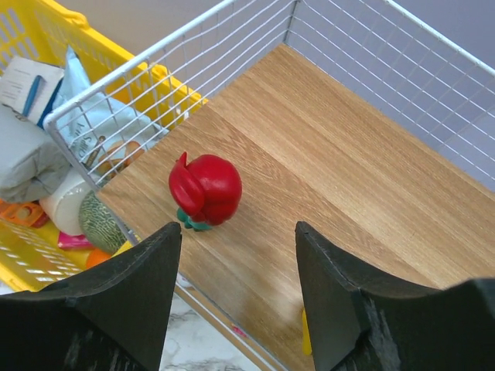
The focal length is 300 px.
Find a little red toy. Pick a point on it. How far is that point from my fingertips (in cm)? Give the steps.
Where the fingertips would meet: pixel (237, 227), depth ≈ 14.9 cm
Little red toy: pixel (205, 187), depth ≈ 13.6 cm
Forward = object depth − fingertip depth = 13.6 − 14.9 = -1.3 cm
Right of the fingertips ≈ -1.4 cm
Down from the fingertips ≈ -2.0 cm
Distance = √(forward² + right² + down²) = √((-1.3)² + (-1.4)² + (-2.0)²) = 2.8 cm
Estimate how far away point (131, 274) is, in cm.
8.6
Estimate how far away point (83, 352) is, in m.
0.064
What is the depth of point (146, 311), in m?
0.097
